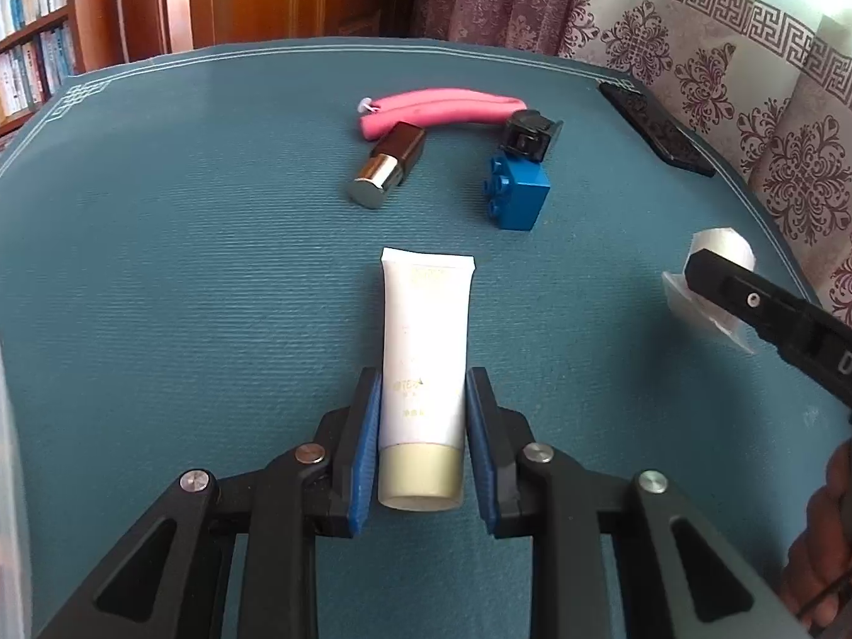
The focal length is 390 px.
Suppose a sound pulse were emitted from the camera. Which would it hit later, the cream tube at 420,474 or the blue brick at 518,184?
The blue brick
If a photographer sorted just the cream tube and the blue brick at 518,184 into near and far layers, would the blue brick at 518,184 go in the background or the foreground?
The background
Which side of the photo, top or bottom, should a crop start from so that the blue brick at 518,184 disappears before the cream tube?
Top
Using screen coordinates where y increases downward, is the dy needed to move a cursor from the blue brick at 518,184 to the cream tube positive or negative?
Positive
